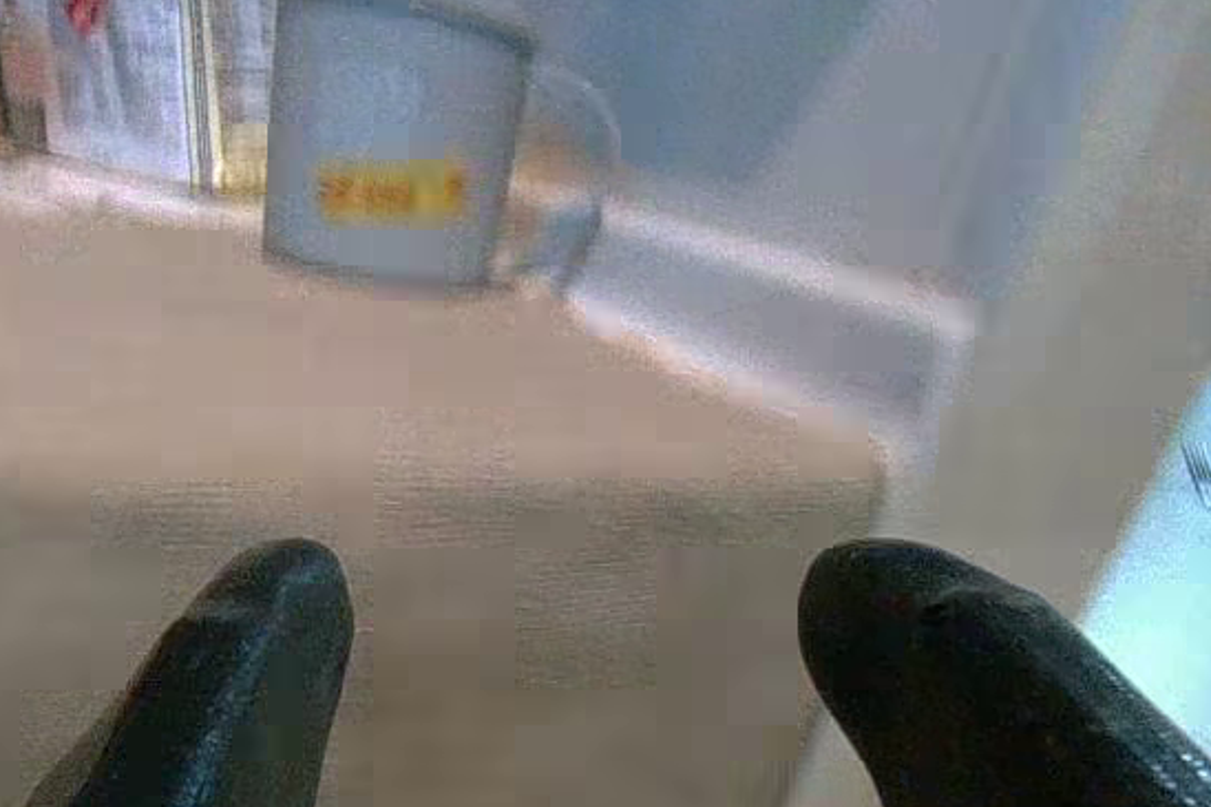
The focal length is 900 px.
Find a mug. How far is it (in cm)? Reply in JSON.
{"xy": [398, 93], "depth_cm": 26.1}
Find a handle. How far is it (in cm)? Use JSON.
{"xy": [562, 246], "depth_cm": 31.5}
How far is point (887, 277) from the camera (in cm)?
21.6
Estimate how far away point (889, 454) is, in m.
0.20
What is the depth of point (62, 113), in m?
0.45
